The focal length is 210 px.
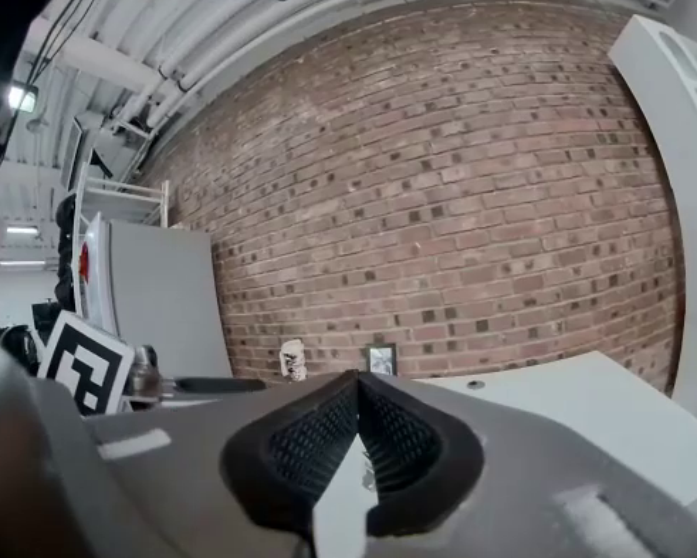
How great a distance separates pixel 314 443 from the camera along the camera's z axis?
0.239ft

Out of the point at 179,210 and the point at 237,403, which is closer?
the point at 237,403

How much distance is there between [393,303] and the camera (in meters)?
0.741

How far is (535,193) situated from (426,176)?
14.79 inches

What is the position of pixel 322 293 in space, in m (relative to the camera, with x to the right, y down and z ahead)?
(-0.100, 0.056, 0.841)

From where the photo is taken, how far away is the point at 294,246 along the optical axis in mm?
874

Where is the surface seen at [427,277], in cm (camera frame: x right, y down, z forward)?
(26.4, -0.4, 69.2)

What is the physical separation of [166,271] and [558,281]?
4.812 ft

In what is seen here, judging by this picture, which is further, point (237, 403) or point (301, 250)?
point (301, 250)

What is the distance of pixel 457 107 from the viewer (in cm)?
59.7

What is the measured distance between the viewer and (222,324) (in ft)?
3.590

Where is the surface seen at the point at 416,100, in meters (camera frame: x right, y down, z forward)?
(0.250, -0.672, 0.646)

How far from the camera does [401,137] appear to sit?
68.3 cm

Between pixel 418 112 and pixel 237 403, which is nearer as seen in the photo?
pixel 237 403

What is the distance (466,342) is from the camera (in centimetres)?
65.8

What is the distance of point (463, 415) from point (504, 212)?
2.437ft

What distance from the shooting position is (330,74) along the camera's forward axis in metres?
0.764

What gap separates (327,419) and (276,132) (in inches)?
45.17

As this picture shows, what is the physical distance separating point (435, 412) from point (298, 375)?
816 millimetres

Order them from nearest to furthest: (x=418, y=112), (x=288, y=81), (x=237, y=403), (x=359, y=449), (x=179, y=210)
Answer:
(x=237, y=403) < (x=359, y=449) < (x=418, y=112) < (x=288, y=81) < (x=179, y=210)

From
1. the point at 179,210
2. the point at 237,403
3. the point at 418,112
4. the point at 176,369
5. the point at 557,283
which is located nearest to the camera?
the point at 237,403

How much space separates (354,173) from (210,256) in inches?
31.35

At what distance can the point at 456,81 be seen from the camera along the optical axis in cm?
58.2
